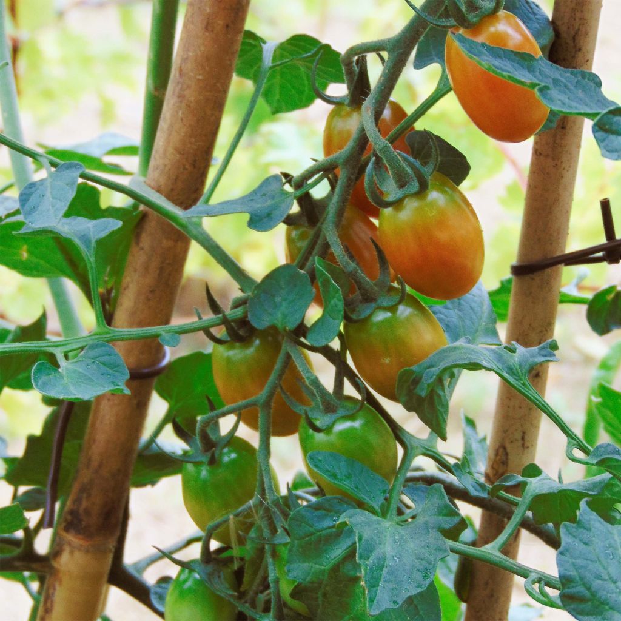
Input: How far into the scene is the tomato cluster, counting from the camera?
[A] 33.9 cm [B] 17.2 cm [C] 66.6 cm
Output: [A] 33.9 cm
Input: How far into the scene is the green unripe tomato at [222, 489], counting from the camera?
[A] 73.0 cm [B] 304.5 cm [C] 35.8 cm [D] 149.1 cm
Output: [C] 35.8 cm
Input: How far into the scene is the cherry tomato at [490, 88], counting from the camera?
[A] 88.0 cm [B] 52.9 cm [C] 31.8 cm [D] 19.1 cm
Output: [C] 31.8 cm
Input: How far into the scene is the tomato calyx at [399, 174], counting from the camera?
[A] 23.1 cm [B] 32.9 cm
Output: [B] 32.9 cm
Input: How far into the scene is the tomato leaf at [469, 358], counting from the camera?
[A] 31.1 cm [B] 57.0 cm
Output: [A] 31.1 cm
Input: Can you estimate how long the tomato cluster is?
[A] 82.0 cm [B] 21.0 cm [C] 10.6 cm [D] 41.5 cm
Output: [B] 21.0 cm
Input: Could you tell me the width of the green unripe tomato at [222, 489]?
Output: 2.4 cm.
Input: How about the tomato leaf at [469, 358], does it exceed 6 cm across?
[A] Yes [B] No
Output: [B] No
